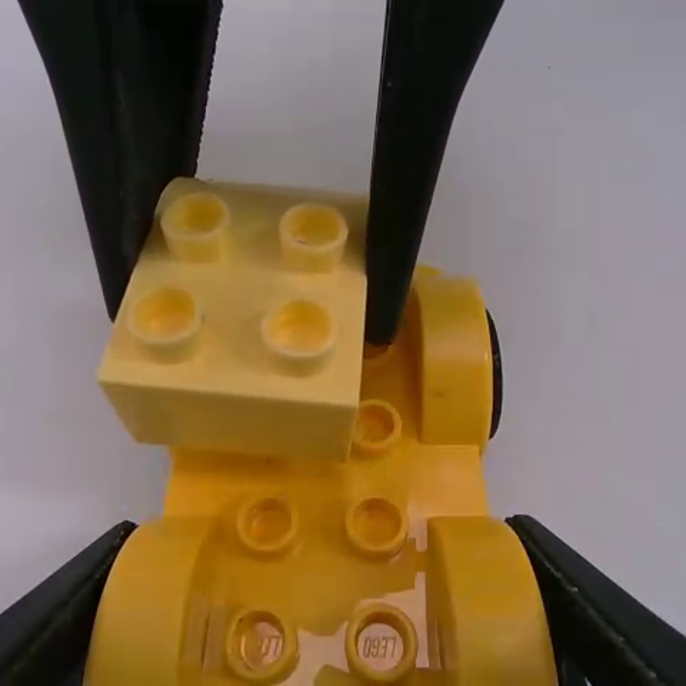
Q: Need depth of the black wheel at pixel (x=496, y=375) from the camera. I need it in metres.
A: 0.096m
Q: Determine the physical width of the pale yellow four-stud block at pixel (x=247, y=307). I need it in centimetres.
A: 3.2cm
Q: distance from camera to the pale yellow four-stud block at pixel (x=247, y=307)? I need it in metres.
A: 0.075m
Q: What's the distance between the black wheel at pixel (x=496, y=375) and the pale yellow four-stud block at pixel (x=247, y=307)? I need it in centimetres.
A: 4.6cm
